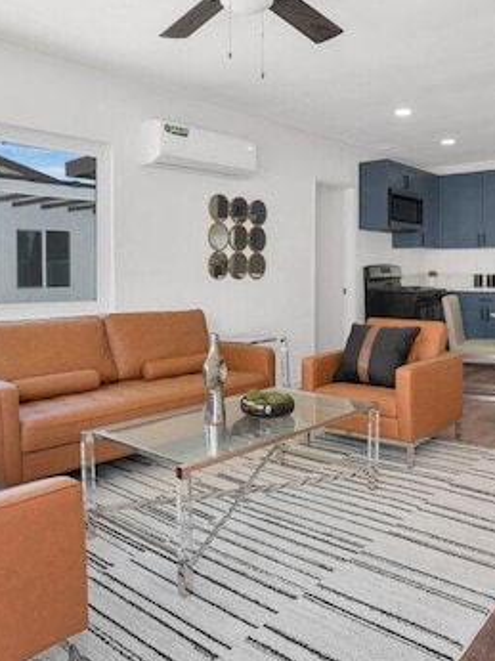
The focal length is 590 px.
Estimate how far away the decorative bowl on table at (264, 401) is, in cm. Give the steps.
Edges: (240, 403), (295, 403)
True span ~ 26.4 cm
Span in the image = 295 - 240 = 55 px
Distance = focal length * true span / span in the image = 590 * 26.4 / 55 = 283.2 cm
